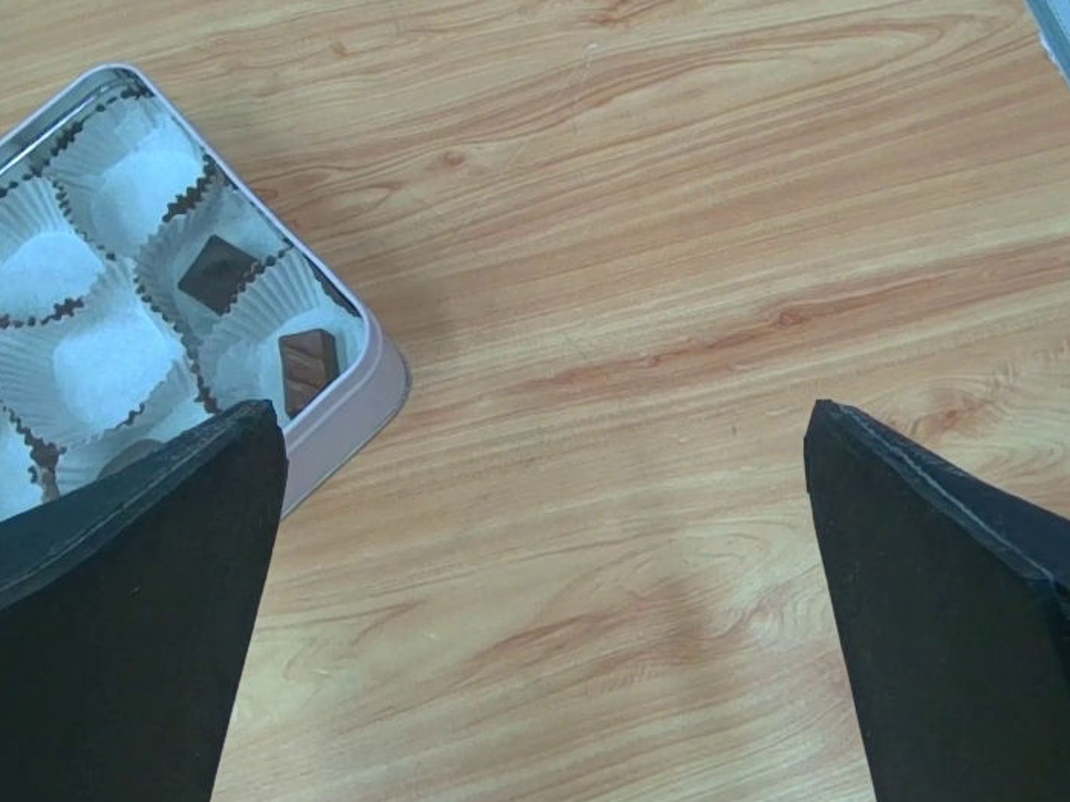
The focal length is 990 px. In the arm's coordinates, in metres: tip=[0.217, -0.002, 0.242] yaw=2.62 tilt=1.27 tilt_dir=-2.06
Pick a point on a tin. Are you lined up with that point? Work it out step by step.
Tin: pixel (372, 387)
Going straight down, the gripper lands at: (611, 598)
Gap right in the image: about -0.085 m
Gap up in the image: about 0.071 m
Image right, in the arm's axes = (cos(yaw), sin(yaw)) = (cos(2.62), sin(2.62)) = (-0.867, 0.498)
Image up, in the arm's axes = (-sin(yaw), cos(yaw)) = (-0.498, -0.867)
Move = gap right * image right + gap up * image up = -0.085 * (-0.867, 0.498) + 0.071 * (-0.498, -0.867) = (0.038, -0.104) m
New position = tip + move = (0.217, -0.002) + (0.038, -0.104) = (0.255, -0.106) m
Length of the move = sqrt(0.038^2 + (-0.104)^2) = 0.111 m
Lined up (within 0.02 m)? 0.111 >= 0.02, so no
